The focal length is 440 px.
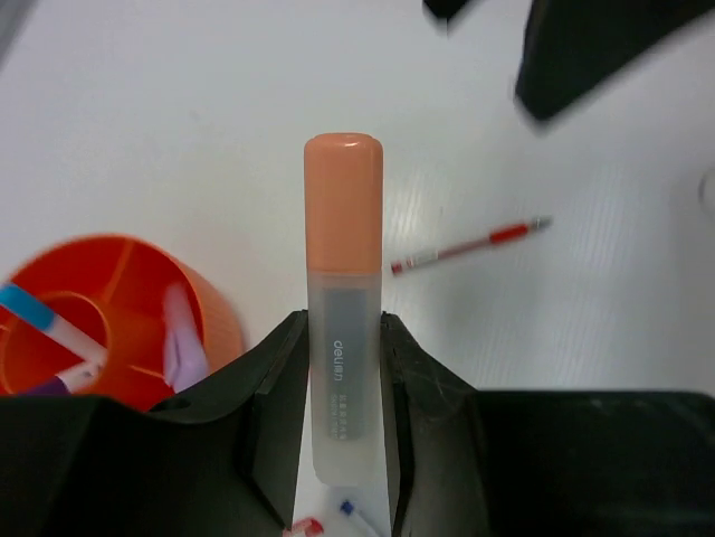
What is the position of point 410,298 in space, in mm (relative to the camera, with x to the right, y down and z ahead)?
(38, 23, 344)

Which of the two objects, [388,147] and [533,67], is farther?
[388,147]

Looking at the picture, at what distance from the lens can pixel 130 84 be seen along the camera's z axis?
1.352 feet

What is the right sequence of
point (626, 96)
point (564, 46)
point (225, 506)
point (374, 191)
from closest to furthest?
point (225, 506) → point (564, 46) → point (374, 191) → point (626, 96)

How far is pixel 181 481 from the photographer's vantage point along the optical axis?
0.171 feet

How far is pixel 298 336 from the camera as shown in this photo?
0.393 ft

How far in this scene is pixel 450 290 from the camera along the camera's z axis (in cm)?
34.3

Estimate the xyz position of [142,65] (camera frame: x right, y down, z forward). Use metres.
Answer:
(-0.211, -0.195, 0.417)

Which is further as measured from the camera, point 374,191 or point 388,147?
point 388,147

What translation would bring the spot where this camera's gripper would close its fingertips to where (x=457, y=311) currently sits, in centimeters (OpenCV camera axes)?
(8.1, 1.4, 19.0)

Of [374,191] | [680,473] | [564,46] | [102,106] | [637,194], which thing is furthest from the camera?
[102,106]

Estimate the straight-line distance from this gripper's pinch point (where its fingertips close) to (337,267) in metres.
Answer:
0.028

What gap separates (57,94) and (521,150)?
43.4cm

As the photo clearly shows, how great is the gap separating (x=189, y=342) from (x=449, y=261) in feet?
0.670

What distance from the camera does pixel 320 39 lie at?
0.412 meters

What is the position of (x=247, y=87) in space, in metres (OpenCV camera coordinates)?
(-0.106, -0.167, 0.403)

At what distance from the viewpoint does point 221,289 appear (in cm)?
35.5

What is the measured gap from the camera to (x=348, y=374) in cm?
13.4

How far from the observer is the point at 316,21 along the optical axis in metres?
0.417

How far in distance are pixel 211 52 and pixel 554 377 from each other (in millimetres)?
416

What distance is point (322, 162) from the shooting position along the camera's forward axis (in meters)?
0.124

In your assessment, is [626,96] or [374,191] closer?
[374,191]

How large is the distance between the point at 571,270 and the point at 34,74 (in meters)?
0.526

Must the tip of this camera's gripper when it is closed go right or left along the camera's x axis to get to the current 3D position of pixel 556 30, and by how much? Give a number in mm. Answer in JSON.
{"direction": "right", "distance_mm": 44}

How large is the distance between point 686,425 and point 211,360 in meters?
0.260

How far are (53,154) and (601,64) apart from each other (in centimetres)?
45.9

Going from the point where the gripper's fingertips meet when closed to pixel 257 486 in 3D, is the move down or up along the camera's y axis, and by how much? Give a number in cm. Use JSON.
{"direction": "down", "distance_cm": 1.8}
